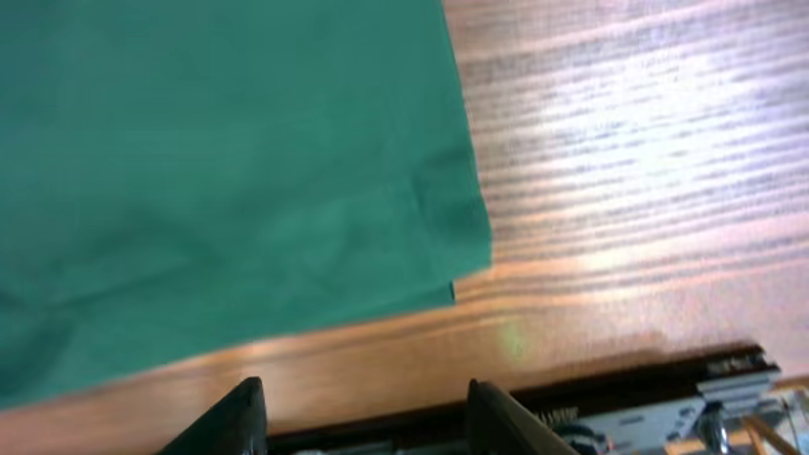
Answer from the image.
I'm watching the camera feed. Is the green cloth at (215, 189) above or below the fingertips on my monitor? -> Above
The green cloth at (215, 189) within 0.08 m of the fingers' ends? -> No
